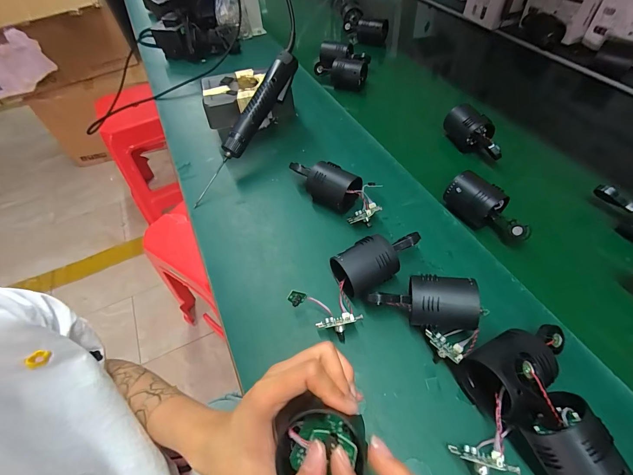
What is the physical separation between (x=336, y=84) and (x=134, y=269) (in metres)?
1.172

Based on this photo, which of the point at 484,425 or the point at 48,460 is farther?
the point at 484,425

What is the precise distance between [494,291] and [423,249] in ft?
0.318

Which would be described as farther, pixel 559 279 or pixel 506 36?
pixel 506 36

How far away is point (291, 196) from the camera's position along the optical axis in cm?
50.1

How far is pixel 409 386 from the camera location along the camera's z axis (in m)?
0.324

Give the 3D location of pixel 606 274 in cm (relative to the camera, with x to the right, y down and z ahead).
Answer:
(39.6, 5.1, 42.7)

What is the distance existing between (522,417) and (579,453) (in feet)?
0.169

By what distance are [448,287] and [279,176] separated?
0.323 meters

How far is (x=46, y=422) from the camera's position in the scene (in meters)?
0.223

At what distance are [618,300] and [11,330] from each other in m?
0.641

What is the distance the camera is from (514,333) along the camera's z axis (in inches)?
11.89

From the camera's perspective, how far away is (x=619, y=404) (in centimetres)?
30.4

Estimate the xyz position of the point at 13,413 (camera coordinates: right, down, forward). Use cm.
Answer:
(-20.2, 11.7, 20.9)

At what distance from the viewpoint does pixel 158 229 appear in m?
0.846

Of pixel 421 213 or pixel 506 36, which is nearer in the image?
pixel 421 213

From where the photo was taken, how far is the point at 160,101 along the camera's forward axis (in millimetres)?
719

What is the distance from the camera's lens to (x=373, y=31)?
0.820 m

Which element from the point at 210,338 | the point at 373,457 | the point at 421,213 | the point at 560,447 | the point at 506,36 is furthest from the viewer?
the point at 210,338

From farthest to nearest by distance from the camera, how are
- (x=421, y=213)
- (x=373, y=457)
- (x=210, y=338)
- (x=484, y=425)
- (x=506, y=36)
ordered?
(x=210, y=338) → (x=506, y=36) → (x=421, y=213) → (x=484, y=425) → (x=373, y=457)

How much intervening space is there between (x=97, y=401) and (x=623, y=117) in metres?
1.057

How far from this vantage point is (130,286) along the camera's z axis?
4.312 feet

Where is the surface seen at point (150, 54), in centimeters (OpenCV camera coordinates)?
(-49.5, -54.5, 93.5)
